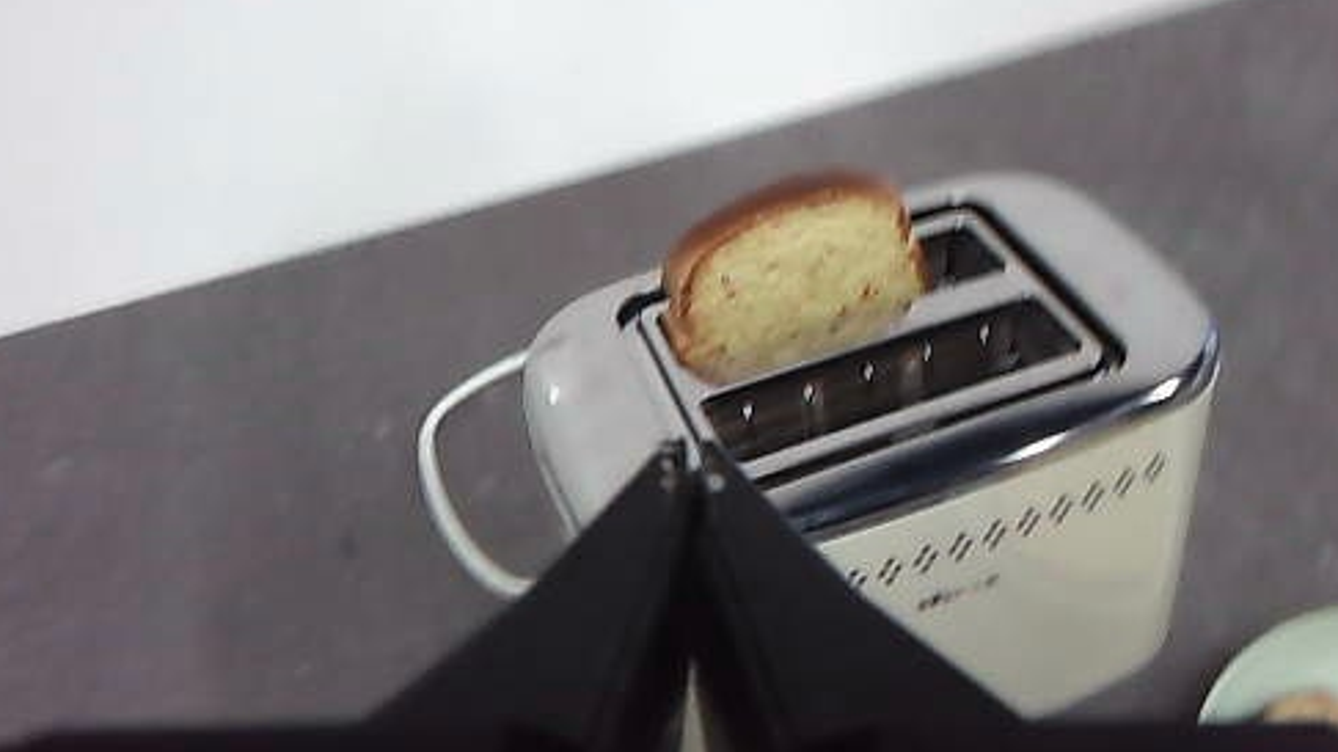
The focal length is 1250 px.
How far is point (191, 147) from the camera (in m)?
0.820
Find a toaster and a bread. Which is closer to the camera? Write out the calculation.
Toaster: at (989, 464), depth ≈ 42.2 cm
Bread: at (808, 268), depth ≈ 48.8 cm
Comparison: 42.2 < 48.8
Answer: toaster
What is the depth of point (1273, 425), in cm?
66.5
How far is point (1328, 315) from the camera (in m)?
0.726
